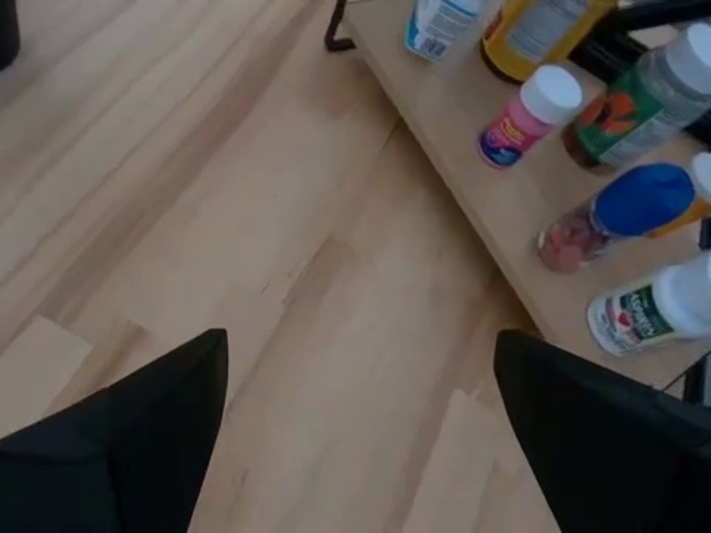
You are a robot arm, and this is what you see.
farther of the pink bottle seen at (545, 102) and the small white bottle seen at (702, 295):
The pink bottle.
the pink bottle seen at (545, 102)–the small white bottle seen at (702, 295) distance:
157 mm.
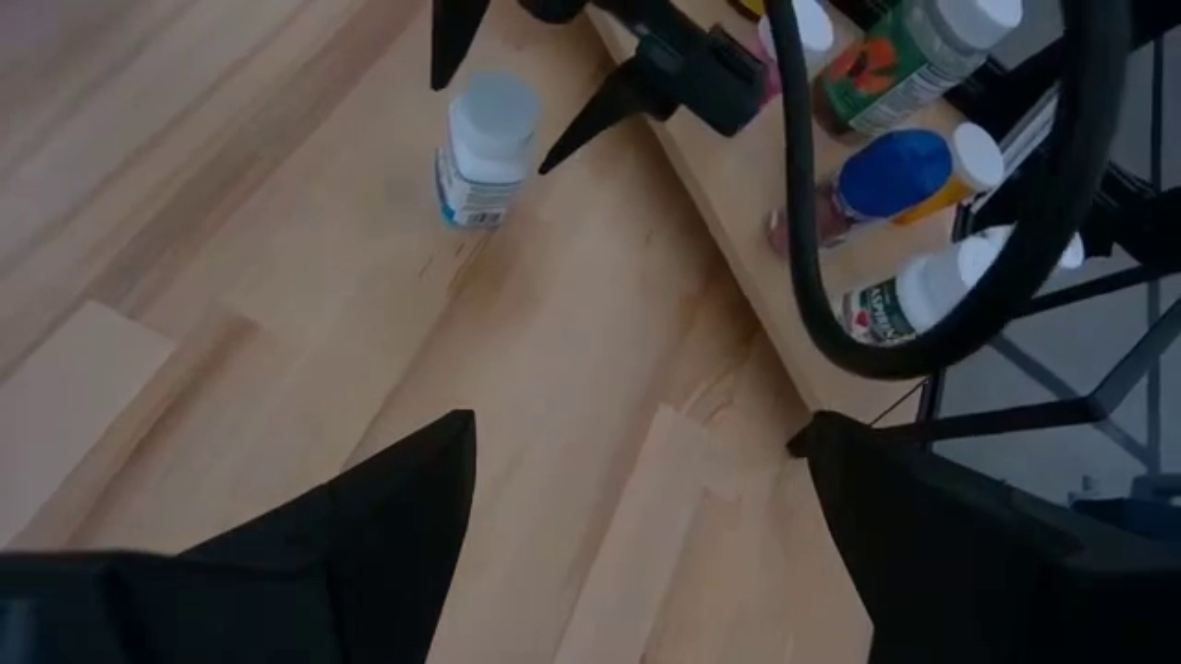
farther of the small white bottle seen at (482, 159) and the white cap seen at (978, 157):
The white cap.
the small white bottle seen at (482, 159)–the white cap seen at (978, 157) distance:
310 mm.
